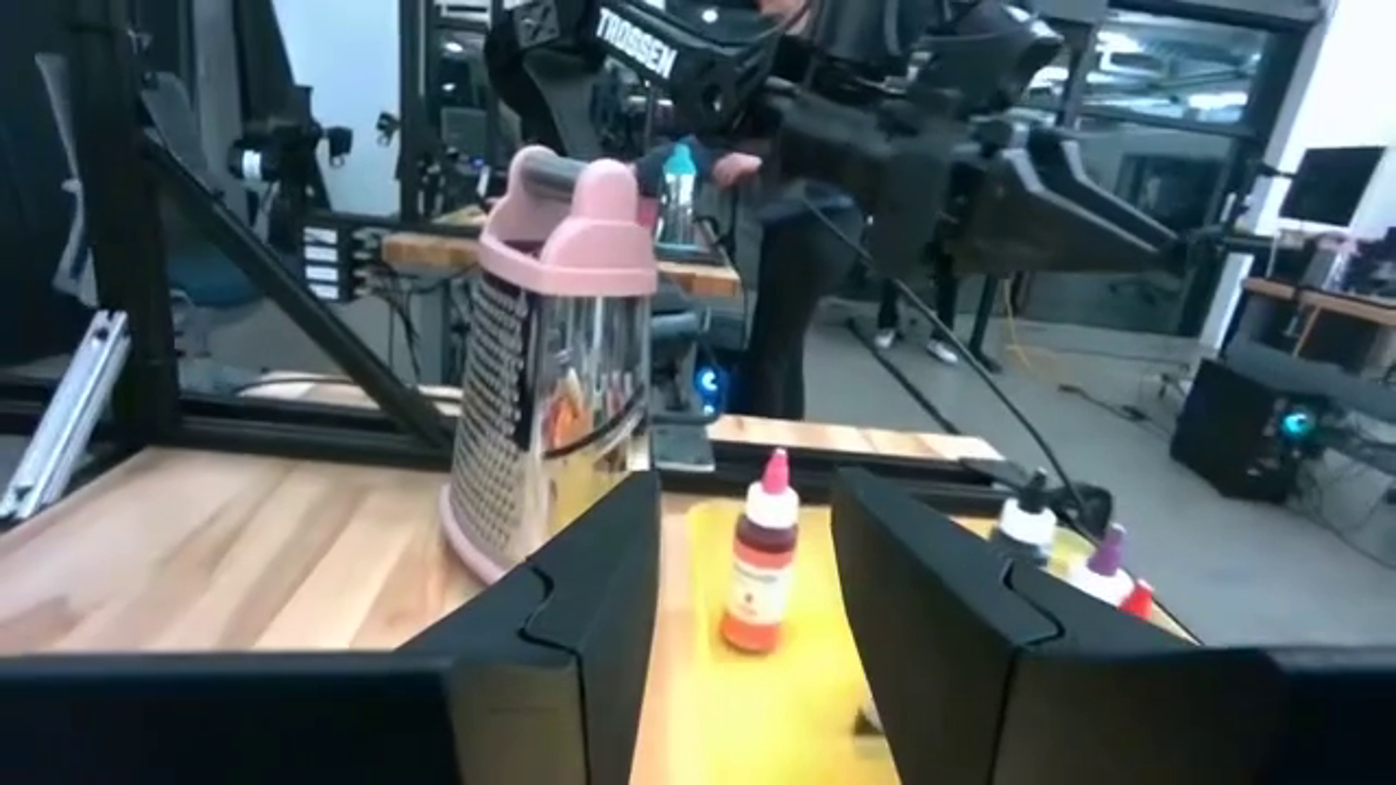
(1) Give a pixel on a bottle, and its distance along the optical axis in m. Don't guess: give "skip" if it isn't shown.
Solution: column 760, row 572, 0.387 metres
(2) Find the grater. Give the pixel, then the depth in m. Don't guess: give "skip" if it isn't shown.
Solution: column 546, row 369, 0.392 metres
